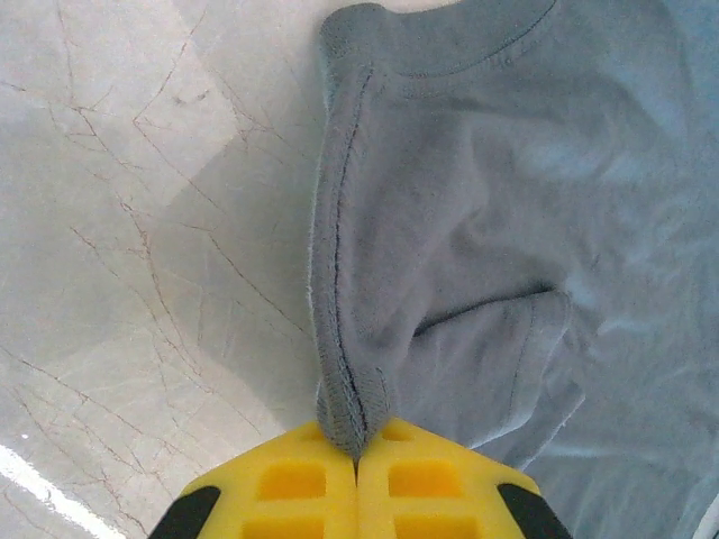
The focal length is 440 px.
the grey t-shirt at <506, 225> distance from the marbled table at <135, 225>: 6.4 inches
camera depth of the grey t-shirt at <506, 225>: 8.4 inches
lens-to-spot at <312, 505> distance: 2.4 inches
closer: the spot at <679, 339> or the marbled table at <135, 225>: the marbled table at <135, 225>
